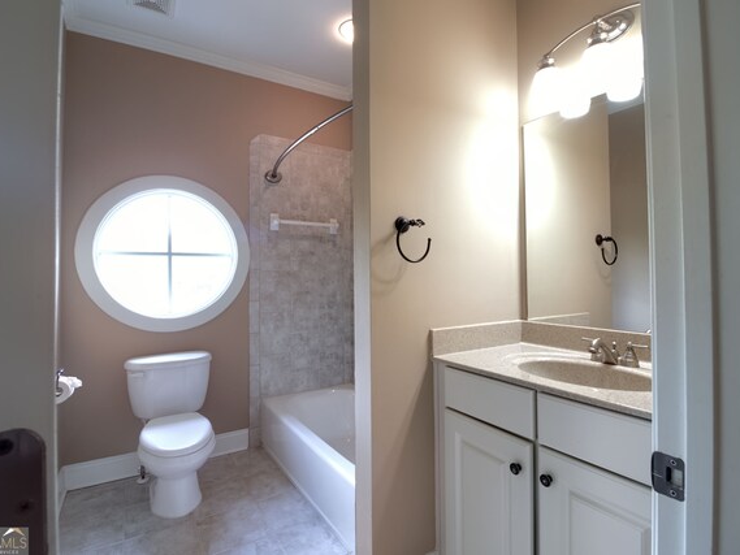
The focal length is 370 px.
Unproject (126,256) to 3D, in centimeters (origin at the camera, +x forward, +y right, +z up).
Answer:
(251, -169, 14)

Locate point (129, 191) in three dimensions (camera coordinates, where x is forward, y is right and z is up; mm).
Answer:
(2307, -1532, 546)

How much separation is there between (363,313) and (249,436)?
6.11 ft

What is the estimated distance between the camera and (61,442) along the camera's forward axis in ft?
7.06

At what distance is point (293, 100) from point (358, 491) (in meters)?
2.71

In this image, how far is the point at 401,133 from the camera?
148cm

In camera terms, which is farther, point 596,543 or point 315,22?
point 315,22

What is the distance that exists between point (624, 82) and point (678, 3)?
1198 millimetres

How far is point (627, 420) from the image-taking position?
3.28 feet

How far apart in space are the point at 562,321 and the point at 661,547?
51.2 inches

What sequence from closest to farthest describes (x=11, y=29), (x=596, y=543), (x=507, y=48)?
(x=11, y=29) < (x=596, y=543) < (x=507, y=48)

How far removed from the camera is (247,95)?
2.70m

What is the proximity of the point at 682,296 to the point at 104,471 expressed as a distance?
2944mm

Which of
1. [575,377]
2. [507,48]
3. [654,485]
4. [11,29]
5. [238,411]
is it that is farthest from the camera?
[238,411]

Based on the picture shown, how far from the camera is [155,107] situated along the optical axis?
7.86 feet

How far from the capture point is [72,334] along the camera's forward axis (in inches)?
85.1

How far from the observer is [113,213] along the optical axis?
7.76 feet

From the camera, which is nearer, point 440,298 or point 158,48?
point 440,298

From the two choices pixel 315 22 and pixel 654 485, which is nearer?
pixel 654 485

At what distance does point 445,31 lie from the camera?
5.34 ft

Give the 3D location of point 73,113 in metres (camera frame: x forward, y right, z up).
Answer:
(2.16, -1.78, 0.98)

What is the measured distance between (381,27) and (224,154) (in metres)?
1.61

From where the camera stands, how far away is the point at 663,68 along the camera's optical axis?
0.54 metres
